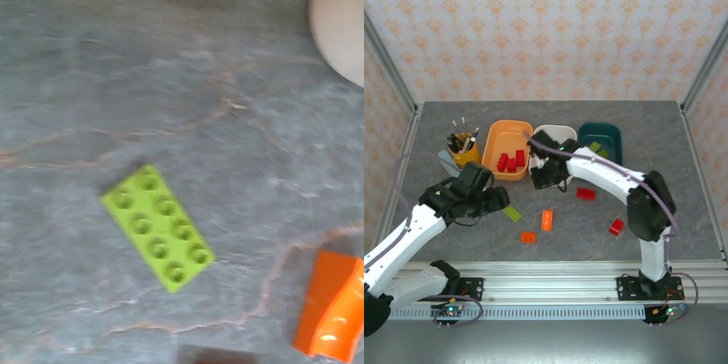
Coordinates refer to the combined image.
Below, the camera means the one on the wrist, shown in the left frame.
Width-wise, the flat lime lego seen at [159, 229] comes in at thirty-two millimetres.
The curved orange lego seen at [344, 304] lies at roughly two hundred sixty-one millimetres from the camera.
The real-world distance between the curved orange lego seen at [344, 304] and the flat lime lego seen at [159, 229] is approximately one hundred nineteen millimetres.
The real-world length of the flat lime lego seen at [159, 229] comes to approximately sixty-three millimetres.
